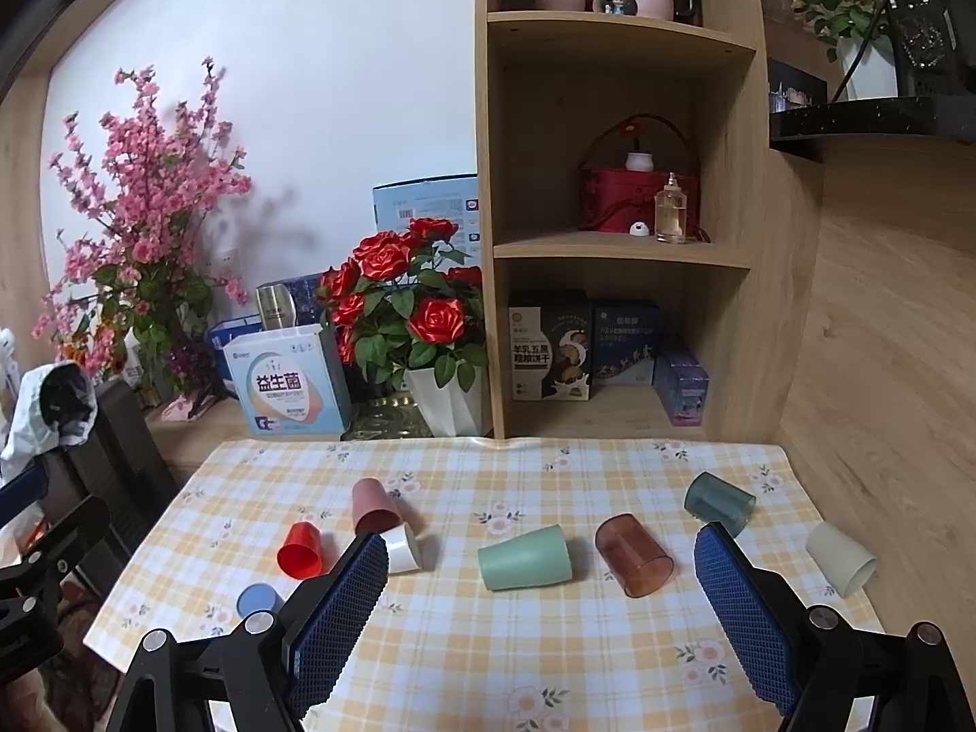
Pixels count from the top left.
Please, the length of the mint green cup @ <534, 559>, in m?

0.105 metres end to end.

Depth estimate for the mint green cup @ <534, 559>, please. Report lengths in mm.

The camera is 473 millimetres from the mint green cup @ <534, 559>.

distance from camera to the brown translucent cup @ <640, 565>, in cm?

I'd estimate 44.9 centimetres.

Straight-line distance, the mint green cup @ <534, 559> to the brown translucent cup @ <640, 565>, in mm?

approx 122 millimetres

